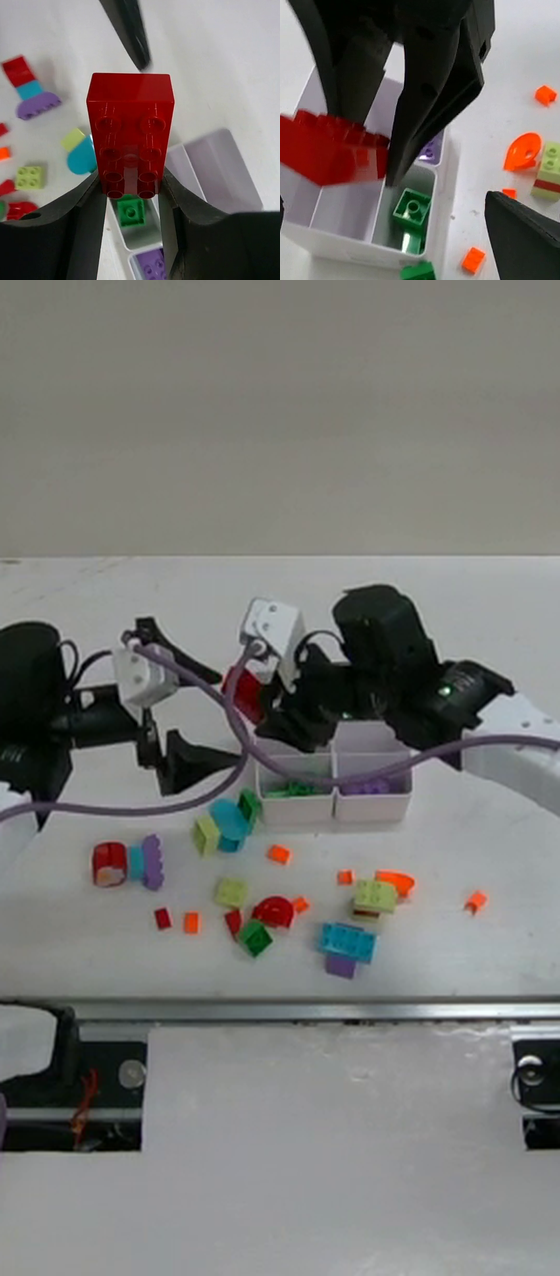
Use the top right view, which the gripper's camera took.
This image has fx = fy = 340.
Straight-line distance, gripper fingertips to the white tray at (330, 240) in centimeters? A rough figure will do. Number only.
18
